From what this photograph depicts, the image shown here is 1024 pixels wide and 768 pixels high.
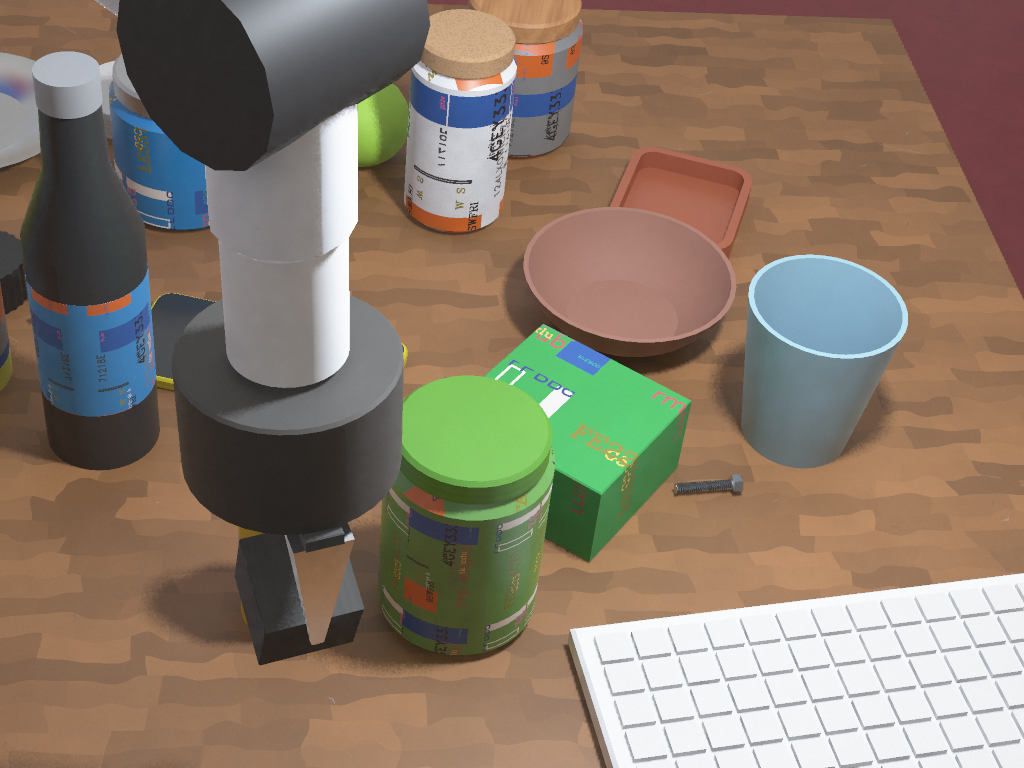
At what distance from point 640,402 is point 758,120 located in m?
0.381

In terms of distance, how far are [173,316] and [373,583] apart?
0.746 ft

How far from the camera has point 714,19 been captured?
131.3 centimetres

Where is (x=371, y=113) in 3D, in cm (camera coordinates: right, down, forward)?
(-9.0, -17.4, 109.1)

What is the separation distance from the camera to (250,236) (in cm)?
53.6

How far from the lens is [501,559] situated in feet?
2.591

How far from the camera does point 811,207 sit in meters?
1.142

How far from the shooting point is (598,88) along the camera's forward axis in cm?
122.7

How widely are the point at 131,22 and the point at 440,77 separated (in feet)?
1.715

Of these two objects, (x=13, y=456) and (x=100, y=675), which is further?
(x=13, y=456)

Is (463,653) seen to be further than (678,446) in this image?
No

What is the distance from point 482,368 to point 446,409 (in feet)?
0.683

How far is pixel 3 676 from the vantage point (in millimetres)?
806

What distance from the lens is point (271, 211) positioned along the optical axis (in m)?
0.528

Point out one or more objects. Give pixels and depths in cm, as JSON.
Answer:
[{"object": "bolt", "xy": [714, 485], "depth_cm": 93.2}, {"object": "bottle", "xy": [87, 279], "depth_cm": 82.1}]

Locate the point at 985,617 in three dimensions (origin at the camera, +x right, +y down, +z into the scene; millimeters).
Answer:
(241, 119, 864)

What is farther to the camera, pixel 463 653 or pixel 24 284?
pixel 24 284

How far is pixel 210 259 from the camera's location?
3.435 ft
